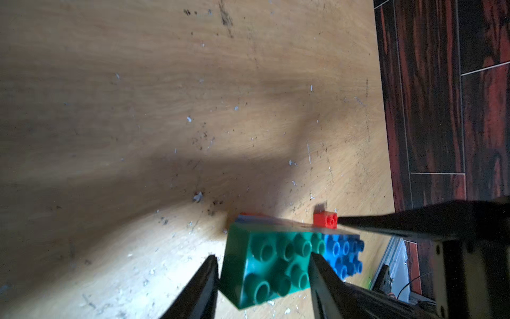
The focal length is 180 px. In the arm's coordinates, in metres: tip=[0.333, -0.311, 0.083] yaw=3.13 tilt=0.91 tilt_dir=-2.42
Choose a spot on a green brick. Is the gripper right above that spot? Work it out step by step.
Green brick: at (264, 270)
Going straight down, the gripper lands at: (261, 262)
Offset right in the image ~ -0.004 m
Offset up in the image ~ 0.000 m
Image right, in the arm's axes = (cos(yaw), sin(yaw)) = (cos(3.13), sin(3.13)) = (-1.000, 0.012)
Image up, in the arm's axes = (-sin(yaw), cos(yaw)) = (-0.012, -1.000)
Move = offset right * image right + offset up * image up = -0.004 * (-1.000, 0.012) + 0.000 * (-0.012, -1.000) = (0.004, 0.000) m
Goal = tip + move = (0.333, -0.311) + (0.004, 0.000) = (0.337, -0.311) m
Length of the move = sqrt(0.004**2 + 0.000**2) = 0.004 m
Lined up (within 0.02 m)? 0.004 < 0.02, so yes
